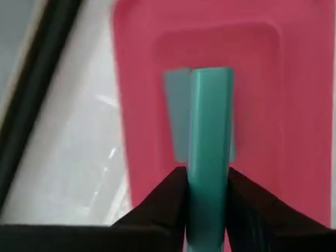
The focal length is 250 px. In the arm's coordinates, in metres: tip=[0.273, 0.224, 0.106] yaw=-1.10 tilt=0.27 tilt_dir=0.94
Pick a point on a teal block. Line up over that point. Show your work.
Teal block: pixel (210, 120)
Spot straight below the gripper: (198, 181)
Error right in the image ≈ 0.005 m
Error up in the image ≈ 0.028 m
Image right, in the arm's axes = (cos(yaw), sin(yaw)) = (cos(-1.10), sin(-1.10)) = (0.454, -0.891)
Image up, in the arm's axes = (-sin(yaw), cos(yaw)) = (0.891, 0.454)
Move = error right * image right + error up * image up = 0.005 * (0.454, -0.891) + 0.028 * (0.891, 0.454) = (0.027, 0.008) m
Target = tip + move = (0.273, 0.224) + (0.027, 0.008) = (0.300, 0.232) m
Distance to move = sqrt(0.027^2 + 0.008^2) = 0.028 m
Lined up before moving (within 0.02 m)? 0.028 >= 0.02, so no
